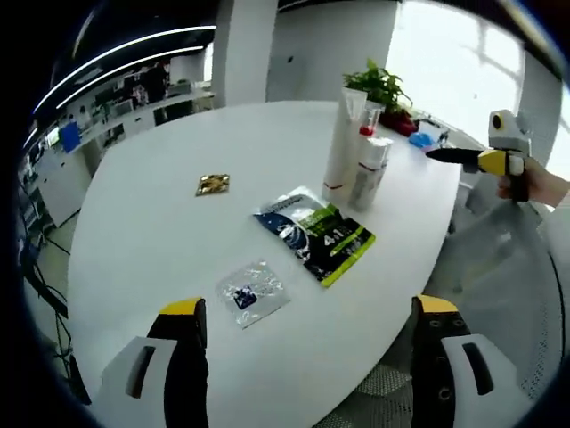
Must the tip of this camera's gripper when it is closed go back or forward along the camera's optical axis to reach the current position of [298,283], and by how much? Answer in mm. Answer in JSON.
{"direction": "forward", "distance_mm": 84}

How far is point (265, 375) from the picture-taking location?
0.13m

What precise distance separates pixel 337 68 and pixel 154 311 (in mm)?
3038

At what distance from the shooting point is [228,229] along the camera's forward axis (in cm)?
25.2

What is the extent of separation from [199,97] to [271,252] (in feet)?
8.20

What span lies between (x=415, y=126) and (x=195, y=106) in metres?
2.80

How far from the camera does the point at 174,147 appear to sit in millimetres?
450

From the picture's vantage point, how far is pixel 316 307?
0.618 feet

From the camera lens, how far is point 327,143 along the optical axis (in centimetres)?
54.0

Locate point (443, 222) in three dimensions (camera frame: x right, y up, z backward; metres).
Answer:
(0.305, -0.006, -0.326)

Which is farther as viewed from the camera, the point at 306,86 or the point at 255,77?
the point at 306,86

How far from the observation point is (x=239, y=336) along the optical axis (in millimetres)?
153

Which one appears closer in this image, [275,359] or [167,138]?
[275,359]

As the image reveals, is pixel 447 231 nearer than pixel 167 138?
Yes

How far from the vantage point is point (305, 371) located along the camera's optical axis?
136 millimetres

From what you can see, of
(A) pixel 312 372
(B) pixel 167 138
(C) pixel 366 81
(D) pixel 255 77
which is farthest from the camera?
(D) pixel 255 77

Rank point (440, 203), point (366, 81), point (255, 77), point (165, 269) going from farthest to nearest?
point (255, 77) → point (366, 81) → point (440, 203) → point (165, 269)

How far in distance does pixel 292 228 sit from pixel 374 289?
136mm

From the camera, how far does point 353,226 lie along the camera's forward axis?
0.28 metres

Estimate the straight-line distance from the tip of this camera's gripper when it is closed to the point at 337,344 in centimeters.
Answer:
9.2

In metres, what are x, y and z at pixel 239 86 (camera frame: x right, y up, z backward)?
(-0.909, 1.883, -2.081)

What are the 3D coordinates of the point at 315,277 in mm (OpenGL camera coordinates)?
(15, -68, -213)

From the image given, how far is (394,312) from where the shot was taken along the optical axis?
187 millimetres

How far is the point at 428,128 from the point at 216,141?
89.9 centimetres

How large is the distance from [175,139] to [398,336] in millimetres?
771

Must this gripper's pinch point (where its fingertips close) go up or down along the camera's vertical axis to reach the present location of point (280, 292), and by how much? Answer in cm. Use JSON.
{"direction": "down", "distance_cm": 3.0}

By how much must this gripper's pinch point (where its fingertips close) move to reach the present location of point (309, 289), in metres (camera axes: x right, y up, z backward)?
(0.010, -0.028, -0.079)
